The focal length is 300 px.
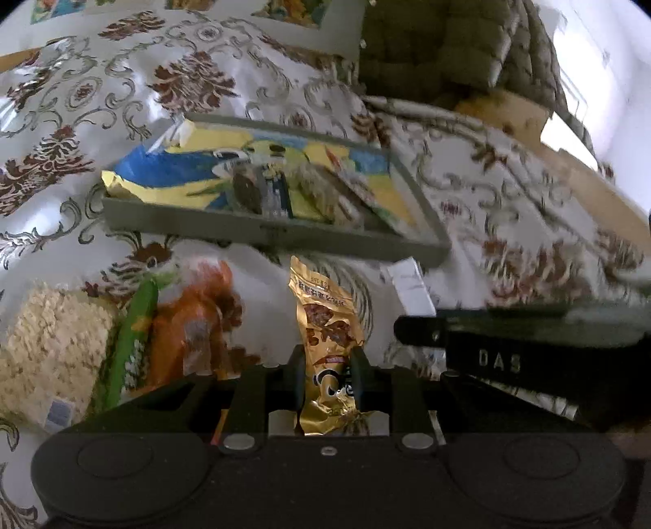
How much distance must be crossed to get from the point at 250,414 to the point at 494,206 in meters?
0.437

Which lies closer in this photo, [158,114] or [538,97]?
[158,114]

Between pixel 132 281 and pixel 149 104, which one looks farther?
pixel 149 104

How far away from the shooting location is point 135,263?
219 millimetres

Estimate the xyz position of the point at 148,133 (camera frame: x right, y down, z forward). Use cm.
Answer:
(-26.1, -21.4, 34.4)

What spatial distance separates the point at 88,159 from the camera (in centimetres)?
28.2

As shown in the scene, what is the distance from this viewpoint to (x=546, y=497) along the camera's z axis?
3.4 cm

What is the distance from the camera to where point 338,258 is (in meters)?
0.280

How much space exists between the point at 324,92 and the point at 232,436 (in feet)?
2.037

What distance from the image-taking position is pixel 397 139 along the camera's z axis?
1.795 ft

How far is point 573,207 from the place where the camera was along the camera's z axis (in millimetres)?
340

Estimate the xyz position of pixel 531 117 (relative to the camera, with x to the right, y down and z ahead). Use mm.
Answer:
(397, -323, 438)

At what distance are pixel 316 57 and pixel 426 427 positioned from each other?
3.396ft

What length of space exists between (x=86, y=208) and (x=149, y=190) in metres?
0.076

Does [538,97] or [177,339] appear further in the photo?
[538,97]

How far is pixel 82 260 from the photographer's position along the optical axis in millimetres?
197

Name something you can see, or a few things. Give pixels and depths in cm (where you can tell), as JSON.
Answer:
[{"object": "green packet", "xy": [130, 342], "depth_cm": 14.9}, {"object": "orange packet", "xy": [191, 325], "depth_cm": 15.5}, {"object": "grey tray", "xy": [260, 232], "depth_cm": 25.9}, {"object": "chair cushion", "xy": [440, 44], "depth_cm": 51.7}, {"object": "pale rice-cake bag", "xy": [53, 346]}, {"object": "gold snack packet", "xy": [325, 321], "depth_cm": 15.6}]

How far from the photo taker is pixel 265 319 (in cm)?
21.1
